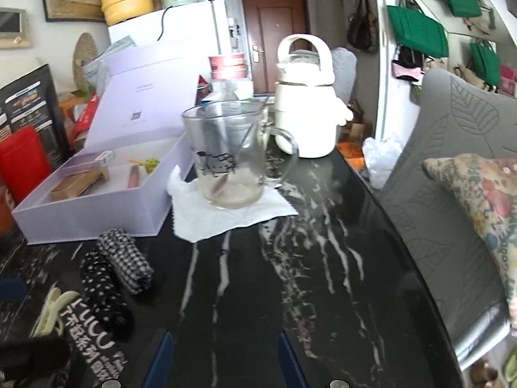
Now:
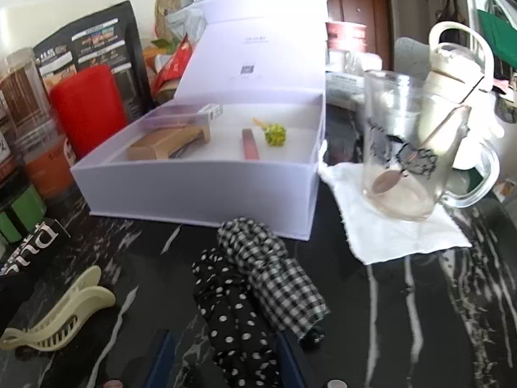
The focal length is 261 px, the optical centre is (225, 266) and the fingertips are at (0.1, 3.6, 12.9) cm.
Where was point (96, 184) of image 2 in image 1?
[29, 222]
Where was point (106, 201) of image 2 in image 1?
[37, 233]
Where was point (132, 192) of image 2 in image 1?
[52, 224]
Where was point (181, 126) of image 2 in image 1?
[85, 171]
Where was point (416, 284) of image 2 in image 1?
[231, 247]
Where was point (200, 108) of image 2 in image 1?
[98, 155]
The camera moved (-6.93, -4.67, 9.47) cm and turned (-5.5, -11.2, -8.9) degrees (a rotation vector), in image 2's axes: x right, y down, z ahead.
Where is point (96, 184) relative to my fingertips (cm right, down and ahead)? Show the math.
Same point in image 1: (29, 222)
Lens distortion: too large to triangulate
Estimated depth ≈ 21.4 cm
Right of the camera ≈ -12.0 cm
Down from the camera ≈ -7.6 cm
From the fingertips = (right, down, depth) - fingertips = (-12.0, -7.6, 21.4) - (0.1, 3.6, 12.9) = (-12.1, -11.2, 8.5) cm
Between the fingers? no
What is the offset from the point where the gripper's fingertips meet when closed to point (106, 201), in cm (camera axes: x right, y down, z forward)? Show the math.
Same point in image 1: (37, 233)
Lens distortion: too large to triangulate
Estimated depth ≈ 22.7 cm
Right of the camera ≈ -11.4 cm
Down from the camera ≈ -6.2 cm
From the fingertips = (right, down, depth) - fingertips = (-11.4, -6.2, 22.7) - (0.1, 3.6, 12.9) = (-11.5, -9.8, 9.8) cm
Between the fingers? no
